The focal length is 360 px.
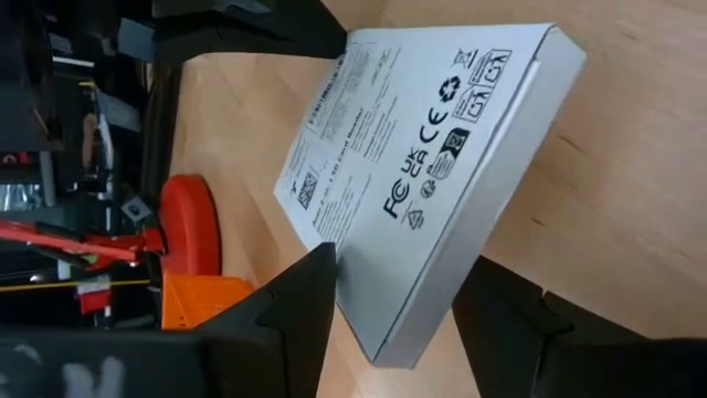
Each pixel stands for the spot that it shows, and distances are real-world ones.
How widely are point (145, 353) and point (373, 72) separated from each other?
11.3 centimetres

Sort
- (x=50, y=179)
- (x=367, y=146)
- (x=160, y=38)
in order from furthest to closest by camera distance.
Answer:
(x=50, y=179) → (x=160, y=38) → (x=367, y=146)

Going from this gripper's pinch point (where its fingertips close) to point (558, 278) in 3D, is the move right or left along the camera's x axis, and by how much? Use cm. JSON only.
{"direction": "right", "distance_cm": 4.9}

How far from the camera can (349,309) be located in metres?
0.100

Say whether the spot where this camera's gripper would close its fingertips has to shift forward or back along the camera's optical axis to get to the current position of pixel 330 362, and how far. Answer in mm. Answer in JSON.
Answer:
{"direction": "forward", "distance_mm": 88}

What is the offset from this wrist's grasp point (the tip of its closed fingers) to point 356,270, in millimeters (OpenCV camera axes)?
(-10, 0, -8)

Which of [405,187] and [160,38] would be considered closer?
[405,187]

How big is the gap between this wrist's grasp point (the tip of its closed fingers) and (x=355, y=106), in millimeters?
59

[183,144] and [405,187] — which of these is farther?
[183,144]

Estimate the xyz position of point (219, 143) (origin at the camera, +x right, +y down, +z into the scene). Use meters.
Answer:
(-0.127, -0.055, 0.329)

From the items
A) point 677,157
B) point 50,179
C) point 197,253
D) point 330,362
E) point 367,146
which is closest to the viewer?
point 677,157

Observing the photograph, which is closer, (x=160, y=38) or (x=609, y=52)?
(x=609, y=52)

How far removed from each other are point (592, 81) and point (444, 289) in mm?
69

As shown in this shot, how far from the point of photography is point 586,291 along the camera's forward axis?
9.8 cm

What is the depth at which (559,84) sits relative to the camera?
0.071 meters

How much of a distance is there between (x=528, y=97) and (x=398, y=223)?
41 mm

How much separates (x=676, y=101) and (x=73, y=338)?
11.8cm

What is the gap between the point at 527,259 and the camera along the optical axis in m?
0.110

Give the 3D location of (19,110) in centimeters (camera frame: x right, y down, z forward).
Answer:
(-9.3, -2.6, 9.7)

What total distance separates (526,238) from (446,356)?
0.057 metres

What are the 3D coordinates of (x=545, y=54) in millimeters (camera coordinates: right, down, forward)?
(37, -29, 69)

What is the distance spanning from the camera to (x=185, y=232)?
13.01 inches

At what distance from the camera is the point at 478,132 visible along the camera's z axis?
0.253ft

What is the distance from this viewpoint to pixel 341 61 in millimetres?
154

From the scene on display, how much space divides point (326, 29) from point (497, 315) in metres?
0.126

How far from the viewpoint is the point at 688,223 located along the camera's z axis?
0.081 m

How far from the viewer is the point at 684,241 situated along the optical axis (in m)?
0.082
